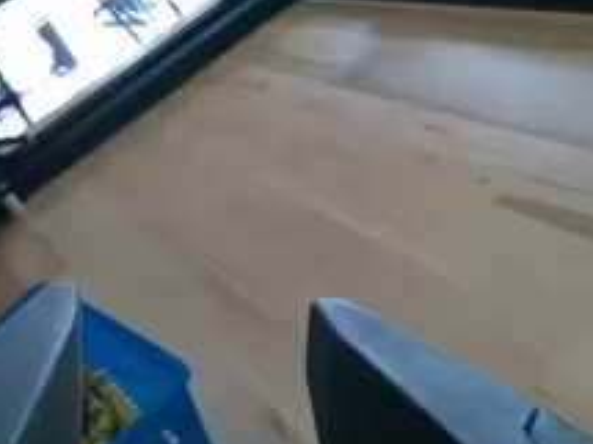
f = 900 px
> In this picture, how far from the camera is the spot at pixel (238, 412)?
Depth: 0.384 m.
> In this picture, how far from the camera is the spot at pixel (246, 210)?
Depth: 0.523 m.
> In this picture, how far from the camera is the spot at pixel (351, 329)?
Depth: 0.097 m.
